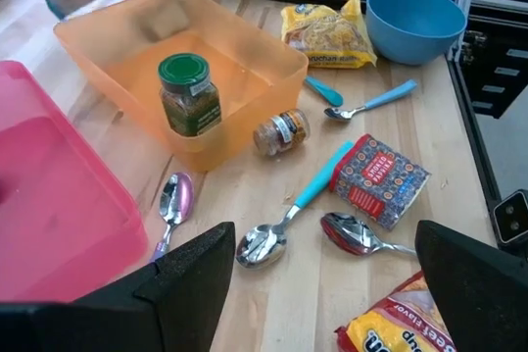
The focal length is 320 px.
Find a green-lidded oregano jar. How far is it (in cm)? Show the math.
Position in the image: (190, 97)
Edges: (163, 102), (214, 85)
Apparent size = √((214 - 163)² + (102 - 85)²) = 54 px
True size ≈ 4.9 cm
Depth = focal length × true size / apparent size = 320 × 4.9 / 54 = 29.0 cm
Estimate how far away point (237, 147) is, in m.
0.359
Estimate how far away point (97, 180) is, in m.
0.330
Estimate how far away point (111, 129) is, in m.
0.371
